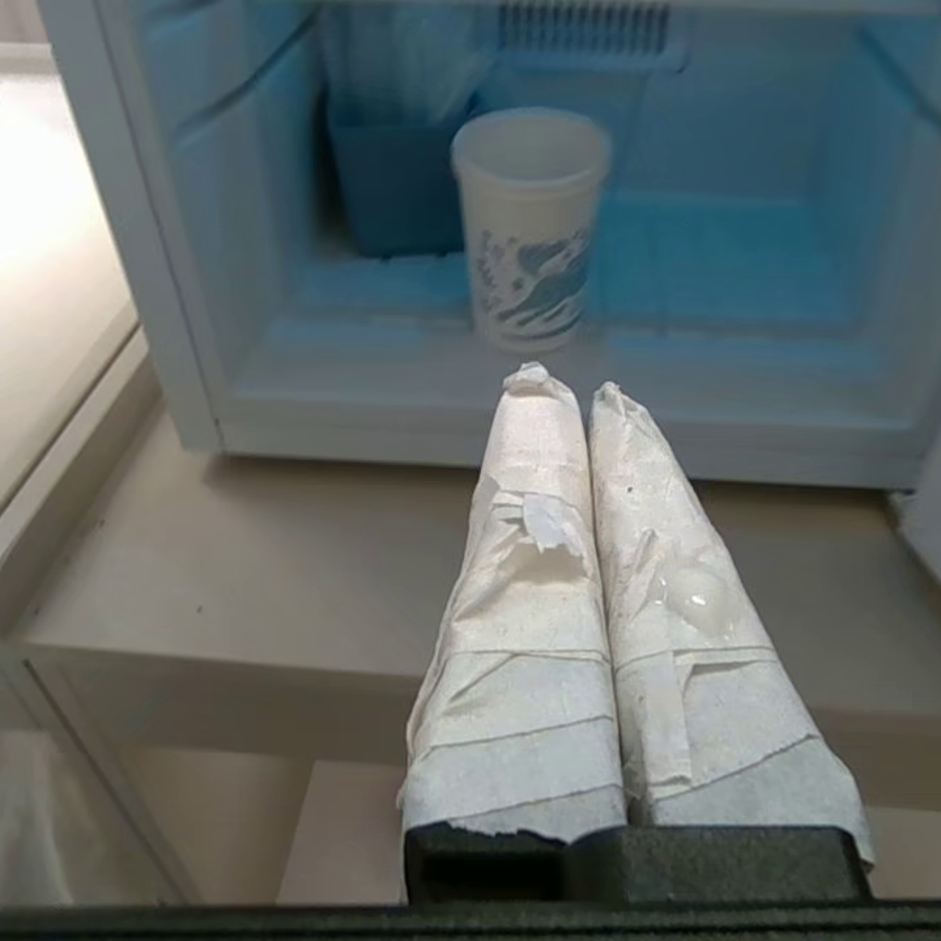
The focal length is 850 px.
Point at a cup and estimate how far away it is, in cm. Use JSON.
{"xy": [532, 152], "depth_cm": 39.8}
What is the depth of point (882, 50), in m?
0.418
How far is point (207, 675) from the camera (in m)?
0.368
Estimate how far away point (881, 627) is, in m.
0.380
